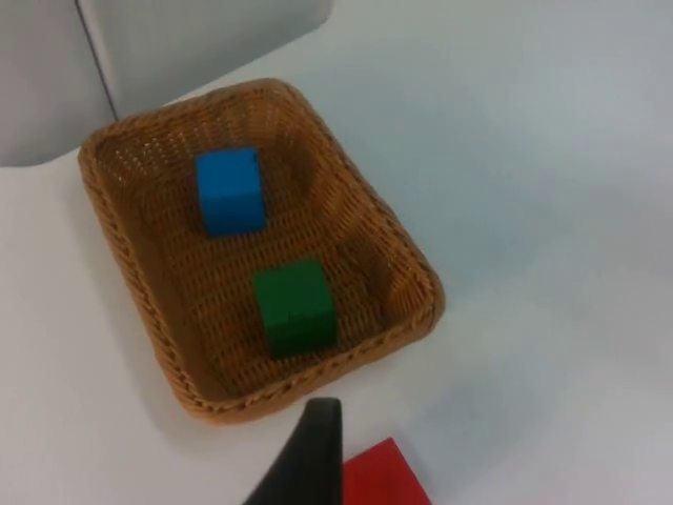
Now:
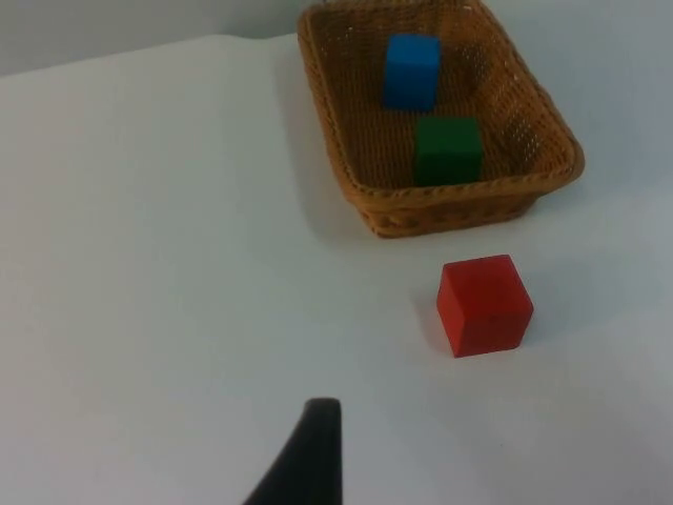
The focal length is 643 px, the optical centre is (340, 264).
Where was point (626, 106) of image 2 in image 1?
[464, 167]
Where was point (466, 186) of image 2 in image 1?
[327, 365]
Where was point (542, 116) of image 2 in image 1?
[387, 235]
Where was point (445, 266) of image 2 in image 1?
hidden
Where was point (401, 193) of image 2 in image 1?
[256, 398]
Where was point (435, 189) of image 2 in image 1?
[295, 379]
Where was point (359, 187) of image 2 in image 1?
[205, 405]
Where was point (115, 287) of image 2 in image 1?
out of view
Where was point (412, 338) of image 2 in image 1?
out of view
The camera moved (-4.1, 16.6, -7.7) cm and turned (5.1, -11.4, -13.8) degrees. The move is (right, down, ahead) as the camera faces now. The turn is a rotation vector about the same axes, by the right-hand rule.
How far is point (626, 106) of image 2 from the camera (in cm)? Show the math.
In image 1: (464, 167)
Lens distortion: small
With the camera's turn undone = (464, 167) rotated by (-5.1, 11.4, 13.8) degrees = (615, 270)
Disparity in y = 270 - 106 = 164 px
Pixels from centre = 270 - 264 = 6 px
Depth = (focal length * move down - pixels from centre * move ahead) / disparity = (643 * 16.6 - 6 * (-7.7)) / 164 = (10673.8 - (-46.2)) / 164 = 10720 / 164 = 65.4 cm
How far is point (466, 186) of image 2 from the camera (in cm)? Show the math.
In image 1: (327, 365)
Lens distortion: small
With the camera's turn undone = (327, 365) rotated by (-5.1, 11.4, 13.8) degrees = (424, 435)
Disparity in y = 435 - 186 = 249 px
Pixels from centre = 435 - 264 = 171 px
Depth = (focal length * move down - pixels from centre * move ahead) / disparity = (643 * 16.6 - 171 * (-7.7)) / 249 = (10673.8 - (-1316.7)) / 249 = 11990.5 / 249 = 48.2 cm
